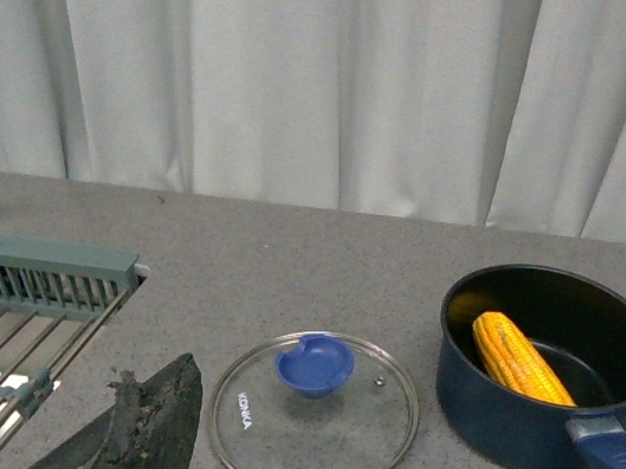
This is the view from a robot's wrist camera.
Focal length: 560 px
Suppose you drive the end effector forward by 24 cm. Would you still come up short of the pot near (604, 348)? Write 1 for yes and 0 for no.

1

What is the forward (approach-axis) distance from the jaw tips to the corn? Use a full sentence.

The fingertips would draw even with the corn after a forward move of 25.8 cm.

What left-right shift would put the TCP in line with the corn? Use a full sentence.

The left/right gap between the gripper fingers and the corn measures 9.6 cm to the right.

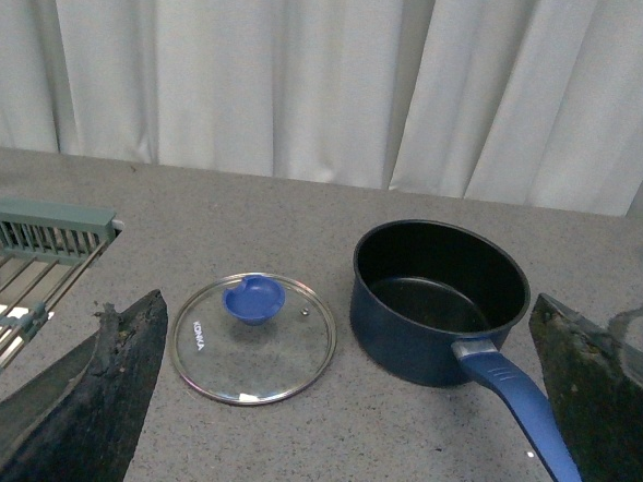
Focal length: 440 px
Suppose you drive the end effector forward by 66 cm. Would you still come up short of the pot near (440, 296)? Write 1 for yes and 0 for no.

0

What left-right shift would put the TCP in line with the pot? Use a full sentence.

The left/right gap between the gripper fingers and the pot measures 14.9 cm to the right.

